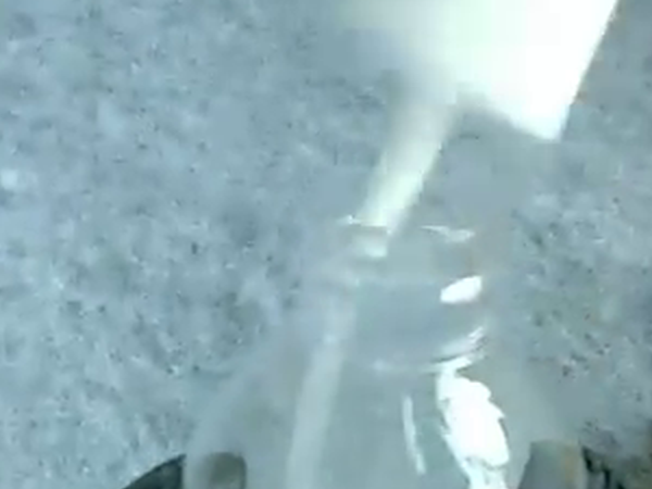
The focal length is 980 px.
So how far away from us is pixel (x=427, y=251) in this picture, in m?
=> 0.248
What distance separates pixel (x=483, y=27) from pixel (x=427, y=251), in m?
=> 0.090
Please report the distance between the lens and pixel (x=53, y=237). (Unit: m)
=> 0.250
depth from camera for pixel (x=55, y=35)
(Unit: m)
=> 0.289
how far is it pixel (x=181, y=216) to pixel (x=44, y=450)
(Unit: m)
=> 0.069
